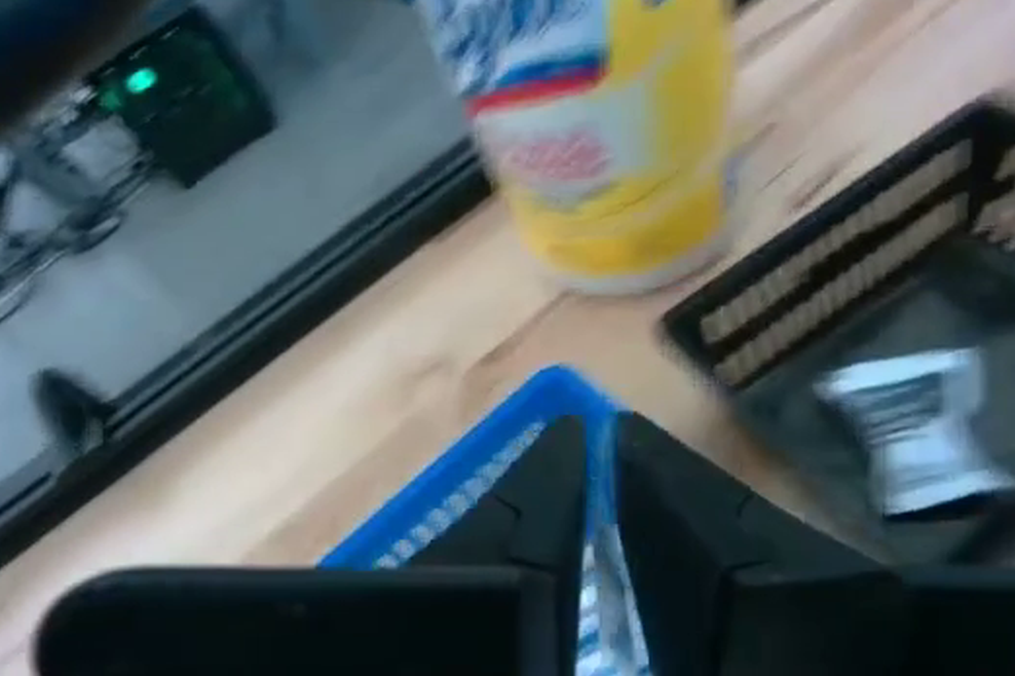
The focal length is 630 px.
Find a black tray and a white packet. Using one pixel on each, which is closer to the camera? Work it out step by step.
Black tray: pixel (982, 248), depth ≈ 25.2 cm
White packet: pixel (910, 396), depth ≈ 21.9 cm
Comparison: 21.9 < 25.2
Closer to the camera: white packet
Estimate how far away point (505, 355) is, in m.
0.296
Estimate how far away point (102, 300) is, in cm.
205.0
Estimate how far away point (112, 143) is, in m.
2.512
